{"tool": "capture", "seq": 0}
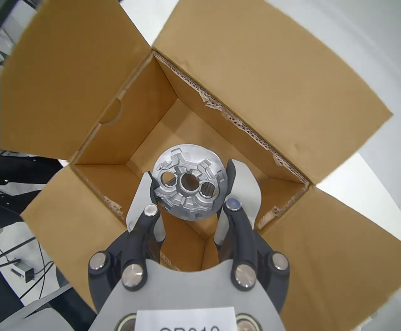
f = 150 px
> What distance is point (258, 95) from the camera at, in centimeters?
19.3
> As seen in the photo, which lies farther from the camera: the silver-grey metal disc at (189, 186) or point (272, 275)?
silver-grey metal disc at (189, 186)
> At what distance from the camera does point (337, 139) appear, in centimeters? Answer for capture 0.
17.6
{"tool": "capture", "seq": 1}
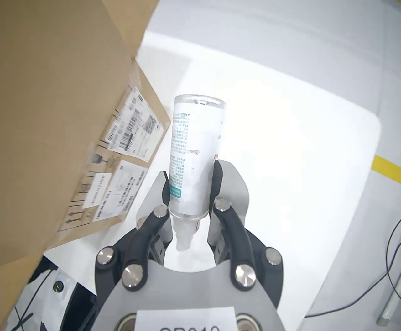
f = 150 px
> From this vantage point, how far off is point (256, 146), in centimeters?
30.0
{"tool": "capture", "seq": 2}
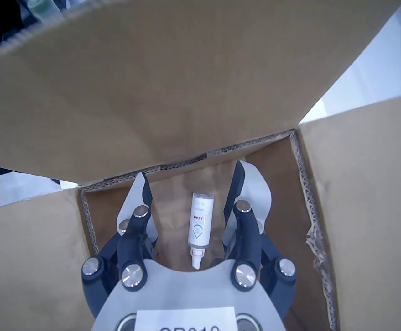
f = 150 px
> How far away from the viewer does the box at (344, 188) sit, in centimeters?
13.7
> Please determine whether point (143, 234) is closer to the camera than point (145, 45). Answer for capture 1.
yes
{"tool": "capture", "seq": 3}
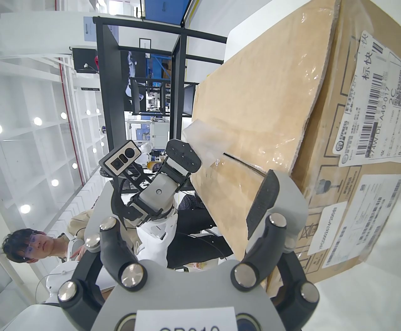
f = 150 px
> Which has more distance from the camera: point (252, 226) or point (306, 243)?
point (306, 243)
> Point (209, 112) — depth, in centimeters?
25.5
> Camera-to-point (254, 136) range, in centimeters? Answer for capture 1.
30.2
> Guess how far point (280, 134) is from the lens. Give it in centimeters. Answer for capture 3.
10.4
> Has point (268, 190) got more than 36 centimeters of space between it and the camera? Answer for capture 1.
no
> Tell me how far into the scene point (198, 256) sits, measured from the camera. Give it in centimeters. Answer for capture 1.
29.4
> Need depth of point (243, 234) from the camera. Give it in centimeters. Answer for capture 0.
7.3
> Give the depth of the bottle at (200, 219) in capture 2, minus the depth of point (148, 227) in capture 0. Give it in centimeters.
17.3
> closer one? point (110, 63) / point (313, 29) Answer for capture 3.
point (313, 29)
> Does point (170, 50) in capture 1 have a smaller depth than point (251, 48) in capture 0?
no
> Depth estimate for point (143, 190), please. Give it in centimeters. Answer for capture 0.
10.9
